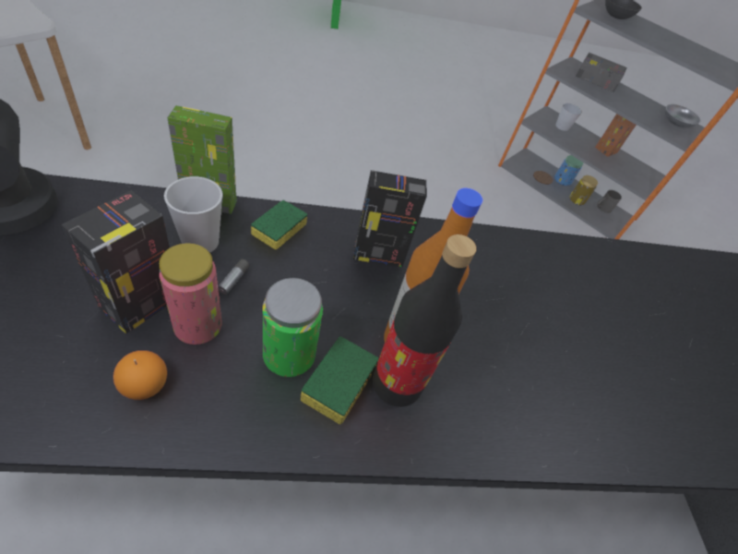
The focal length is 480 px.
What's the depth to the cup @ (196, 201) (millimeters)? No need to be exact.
790
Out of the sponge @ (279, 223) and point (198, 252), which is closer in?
point (198, 252)
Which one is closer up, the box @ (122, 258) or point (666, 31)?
box @ (122, 258)
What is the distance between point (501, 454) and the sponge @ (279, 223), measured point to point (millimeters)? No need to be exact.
510
